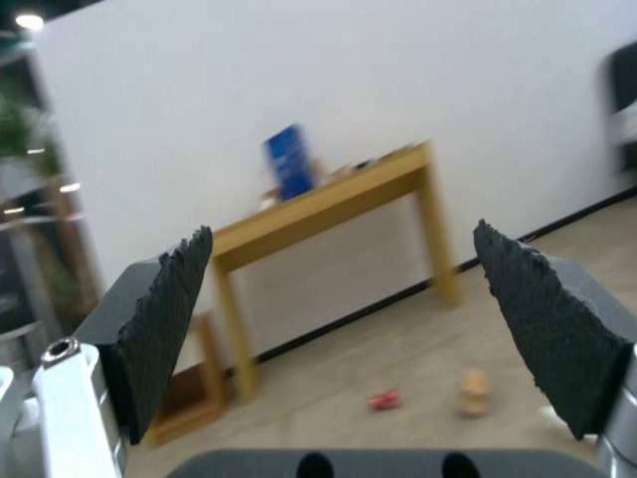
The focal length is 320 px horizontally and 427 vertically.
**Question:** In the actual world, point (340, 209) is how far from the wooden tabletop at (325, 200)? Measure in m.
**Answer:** Approximately 0.30 meters.

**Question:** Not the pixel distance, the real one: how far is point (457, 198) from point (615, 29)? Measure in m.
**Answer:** Approximately 1.50 meters.

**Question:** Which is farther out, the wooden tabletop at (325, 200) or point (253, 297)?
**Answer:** Point (253, 297).

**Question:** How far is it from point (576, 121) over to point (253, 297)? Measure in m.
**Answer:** Approximately 2.58 meters.

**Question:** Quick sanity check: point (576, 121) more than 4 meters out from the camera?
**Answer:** No.

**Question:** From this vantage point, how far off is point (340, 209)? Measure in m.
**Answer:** Approximately 2.17 meters.

